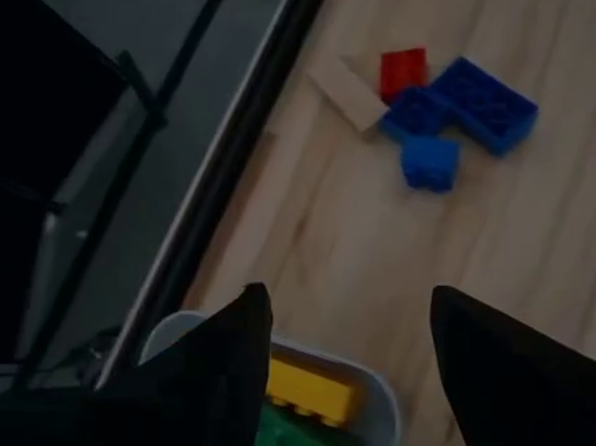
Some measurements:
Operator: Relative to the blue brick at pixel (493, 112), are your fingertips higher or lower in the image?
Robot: Lower.
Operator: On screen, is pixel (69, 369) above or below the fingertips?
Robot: Below.
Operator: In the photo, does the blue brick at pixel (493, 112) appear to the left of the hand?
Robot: No.
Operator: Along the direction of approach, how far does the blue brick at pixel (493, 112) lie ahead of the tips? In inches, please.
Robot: 7.4in.
